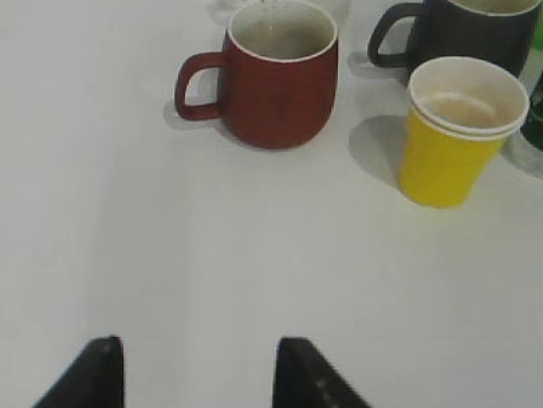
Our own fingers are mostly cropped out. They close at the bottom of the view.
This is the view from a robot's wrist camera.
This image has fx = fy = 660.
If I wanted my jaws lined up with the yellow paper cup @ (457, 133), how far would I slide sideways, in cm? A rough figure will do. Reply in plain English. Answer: To line the gripper up with the yellow paper cup @ (457, 133), it needs to move 16 centimetres to the right.
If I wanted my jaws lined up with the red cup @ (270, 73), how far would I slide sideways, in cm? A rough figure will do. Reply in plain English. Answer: To line the gripper up with the red cup @ (270, 73), it needs to move 5 centimetres to the right.
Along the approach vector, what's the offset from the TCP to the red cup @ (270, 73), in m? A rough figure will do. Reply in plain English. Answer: Along where the gripper points, the separation between its tips and the red cup @ (270, 73) is 0.35 metres.
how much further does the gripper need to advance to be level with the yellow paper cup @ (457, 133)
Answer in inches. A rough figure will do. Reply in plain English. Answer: Only counting the approach direction, the yellow paper cup @ (457, 133) is forward of the fingertip plane by 11 inches.
